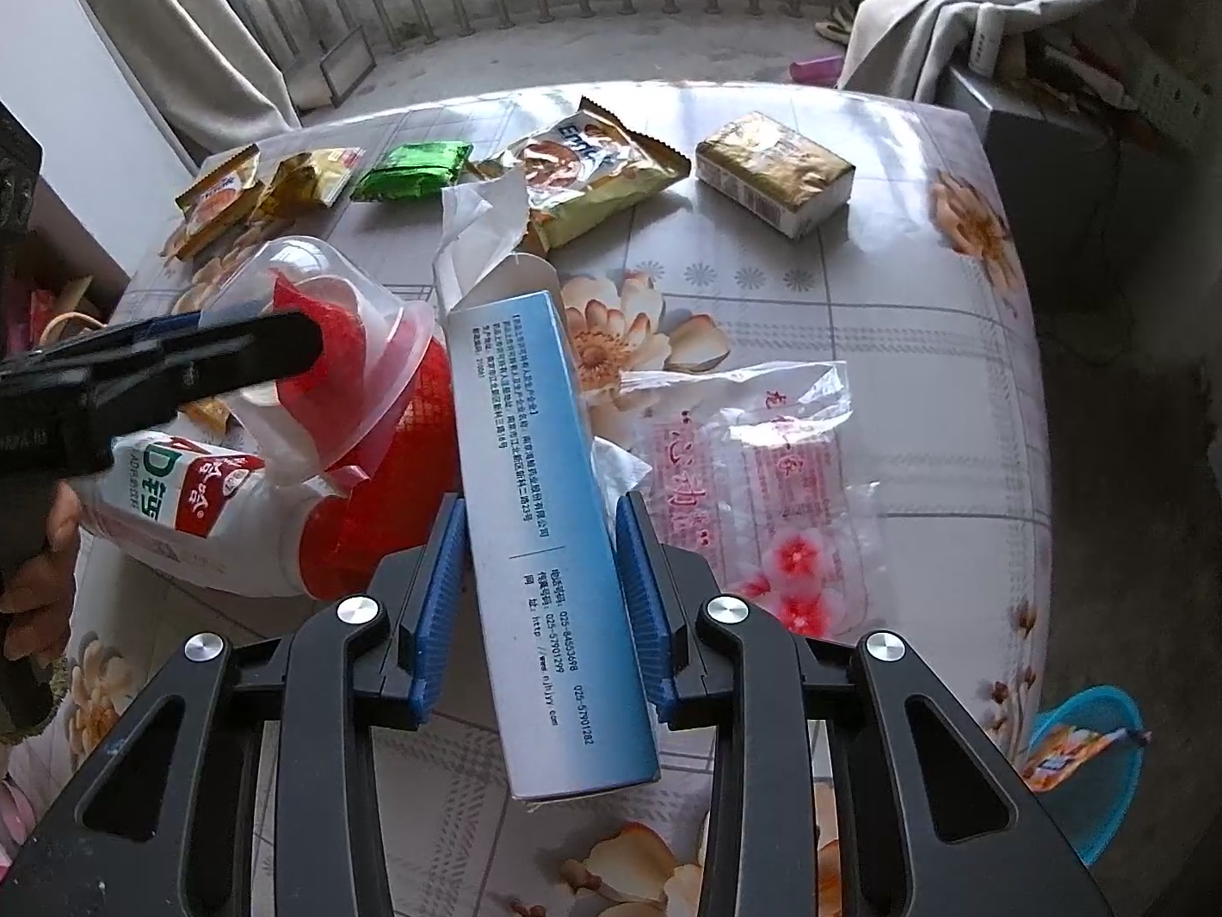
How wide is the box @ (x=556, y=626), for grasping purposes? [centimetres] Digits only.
3.0
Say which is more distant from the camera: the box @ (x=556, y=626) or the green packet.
green packet
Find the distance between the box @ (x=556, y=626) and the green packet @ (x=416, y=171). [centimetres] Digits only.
28.0
